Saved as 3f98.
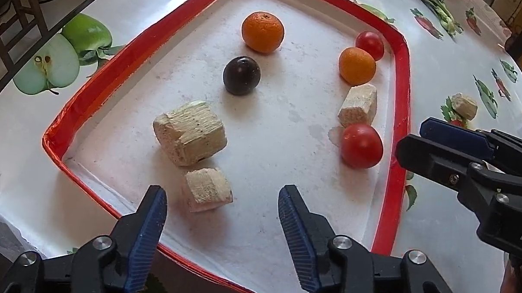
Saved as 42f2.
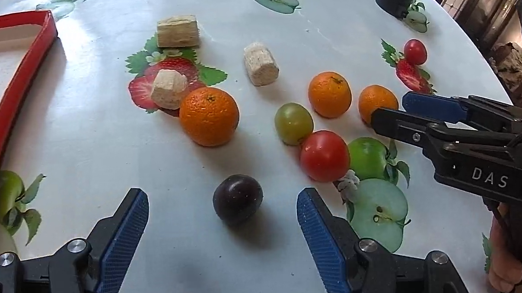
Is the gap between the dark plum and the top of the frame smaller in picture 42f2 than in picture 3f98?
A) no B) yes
A

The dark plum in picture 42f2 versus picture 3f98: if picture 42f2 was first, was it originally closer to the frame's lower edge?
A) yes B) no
A

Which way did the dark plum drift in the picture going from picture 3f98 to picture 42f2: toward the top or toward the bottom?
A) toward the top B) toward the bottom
B

